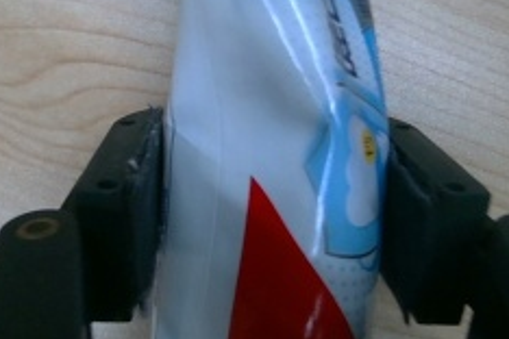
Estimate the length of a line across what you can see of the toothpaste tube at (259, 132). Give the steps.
True size: about 3.4 cm
Edge pixels: (169, 126), (386, 141)
Size in the image = sqrt((386 - 169)^2 + (141 - 126)^2) = 218 px
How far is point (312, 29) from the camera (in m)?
0.064
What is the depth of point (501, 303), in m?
0.061
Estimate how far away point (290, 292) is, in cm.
6.4
